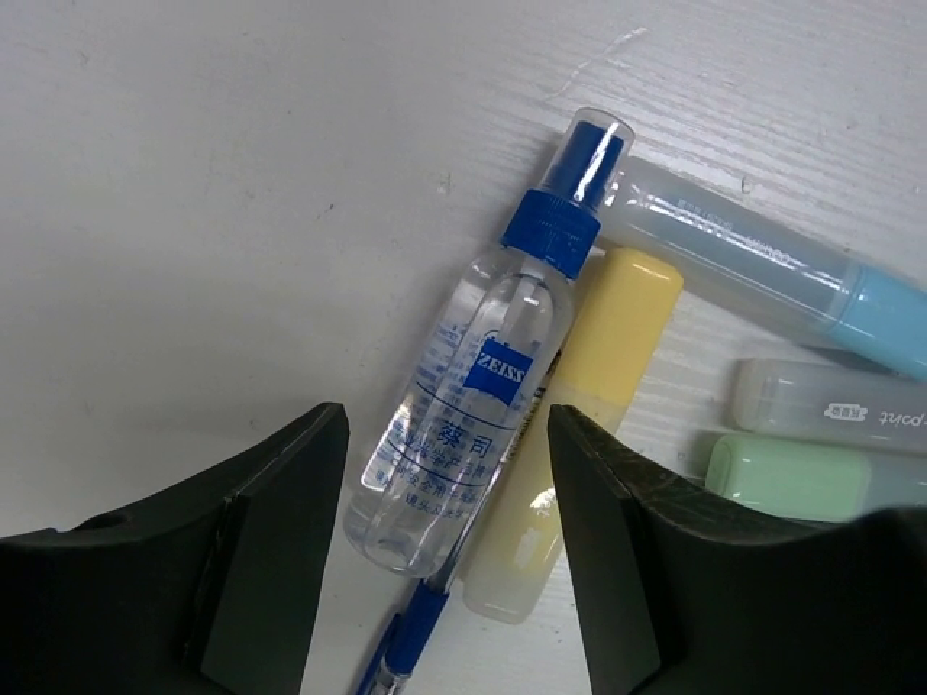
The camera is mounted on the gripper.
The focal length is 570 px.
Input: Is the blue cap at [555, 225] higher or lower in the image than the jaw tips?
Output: higher
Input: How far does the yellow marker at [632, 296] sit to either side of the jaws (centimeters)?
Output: 5.1 to the right
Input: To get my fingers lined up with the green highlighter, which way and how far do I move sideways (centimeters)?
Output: 9.9 to the right
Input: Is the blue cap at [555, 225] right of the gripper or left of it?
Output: right
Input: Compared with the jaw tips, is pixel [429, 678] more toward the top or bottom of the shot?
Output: bottom
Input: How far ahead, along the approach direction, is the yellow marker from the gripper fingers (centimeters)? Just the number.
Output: 2.8
